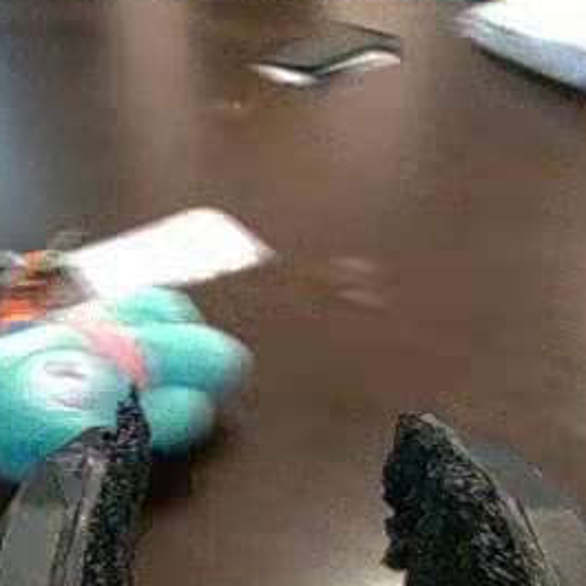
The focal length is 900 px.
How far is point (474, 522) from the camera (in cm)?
8.8
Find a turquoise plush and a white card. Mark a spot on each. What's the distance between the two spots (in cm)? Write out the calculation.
Turquoise plush: pixel (34, 388), depth ≈ 27.2 cm
White card: pixel (191, 246), depth ≈ 43.0 cm
Difference across the image ≈ 7.7 cm
Depth difference = 43.0 - 27.2 = 15.8 cm
Total distance = √(difference across the image² + depth difference²) = √(7.7² + 15.8²) = 17.6 cm
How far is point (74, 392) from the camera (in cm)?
27.3
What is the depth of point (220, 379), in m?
0.308
